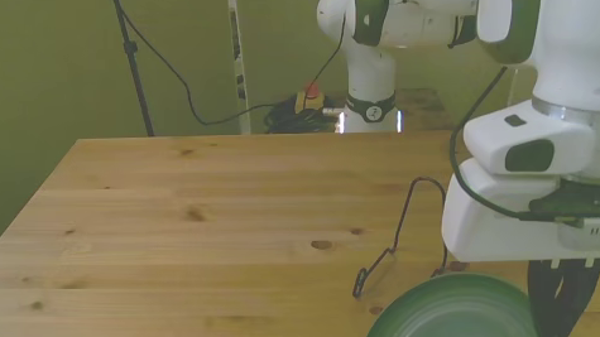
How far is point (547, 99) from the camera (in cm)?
33.8
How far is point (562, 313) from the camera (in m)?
0.406
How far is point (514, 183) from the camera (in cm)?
34.3
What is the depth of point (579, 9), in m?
0.303
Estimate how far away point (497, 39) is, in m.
0.380
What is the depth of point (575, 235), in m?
0.367
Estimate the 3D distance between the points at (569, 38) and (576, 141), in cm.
6.6
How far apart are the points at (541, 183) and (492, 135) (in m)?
0.047
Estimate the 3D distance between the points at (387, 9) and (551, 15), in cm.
42.5
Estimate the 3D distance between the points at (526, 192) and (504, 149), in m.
0.050
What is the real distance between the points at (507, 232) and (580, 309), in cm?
10.5
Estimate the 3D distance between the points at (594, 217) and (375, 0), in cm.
46.7
